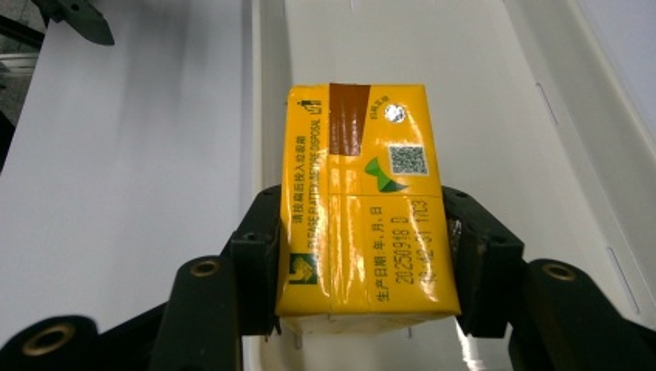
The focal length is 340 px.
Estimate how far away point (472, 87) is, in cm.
23.3
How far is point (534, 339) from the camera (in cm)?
6.2
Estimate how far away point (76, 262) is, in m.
0.188
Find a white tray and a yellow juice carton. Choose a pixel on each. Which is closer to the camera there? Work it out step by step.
White tray: at (539, 127), depth ≈ 21.8 cm
Yellow juice carton: at (365, 275), depth ≈ 7.4 cm
Compare the depths: 7.4 < 21.8
Closer: yellow juice carton
